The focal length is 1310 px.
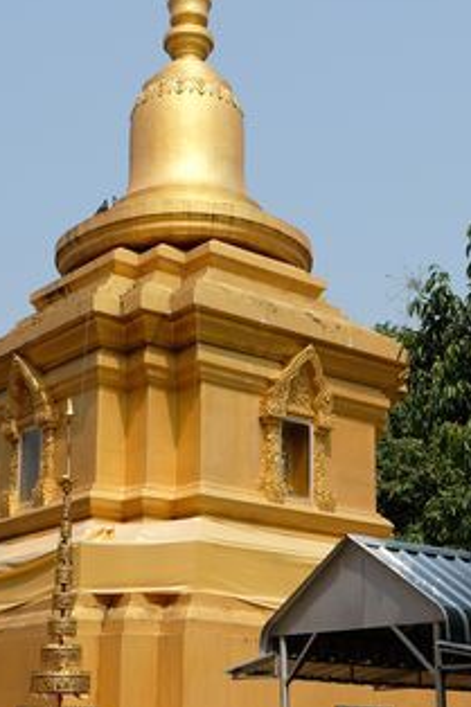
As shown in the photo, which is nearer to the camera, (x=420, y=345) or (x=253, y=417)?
(x=420, y=345)

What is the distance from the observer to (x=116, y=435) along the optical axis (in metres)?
15.9

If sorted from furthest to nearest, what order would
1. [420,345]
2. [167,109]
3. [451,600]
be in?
[167,109] > [420,345] > [451,600]

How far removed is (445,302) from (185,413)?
5.14 meters

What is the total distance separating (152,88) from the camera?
1925cm

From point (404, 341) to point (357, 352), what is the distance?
1024 mm

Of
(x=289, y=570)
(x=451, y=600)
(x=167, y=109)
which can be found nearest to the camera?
(x=451, y=600)

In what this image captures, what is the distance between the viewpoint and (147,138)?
62.0 ft

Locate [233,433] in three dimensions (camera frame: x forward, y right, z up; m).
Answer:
(15.83, -0.03, -0.98)

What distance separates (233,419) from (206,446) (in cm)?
61

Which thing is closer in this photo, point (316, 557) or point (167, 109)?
point (316, 557)

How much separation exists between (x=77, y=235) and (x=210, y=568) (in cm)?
593

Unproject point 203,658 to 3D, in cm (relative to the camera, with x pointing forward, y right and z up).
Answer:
(1353, -33, -321)

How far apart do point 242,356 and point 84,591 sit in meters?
3.64

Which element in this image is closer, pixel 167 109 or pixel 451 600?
pixel 451 600

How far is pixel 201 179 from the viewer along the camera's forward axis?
1847 centimetres

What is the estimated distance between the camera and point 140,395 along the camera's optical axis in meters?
15.9

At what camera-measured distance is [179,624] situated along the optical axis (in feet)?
44.9

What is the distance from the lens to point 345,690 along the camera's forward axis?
14.6 m

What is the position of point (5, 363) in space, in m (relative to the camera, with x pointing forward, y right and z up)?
(17.58, -3.11, -0.14)

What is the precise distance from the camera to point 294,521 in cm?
1592

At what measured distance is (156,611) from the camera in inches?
555

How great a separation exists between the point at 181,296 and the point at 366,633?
5727 mm
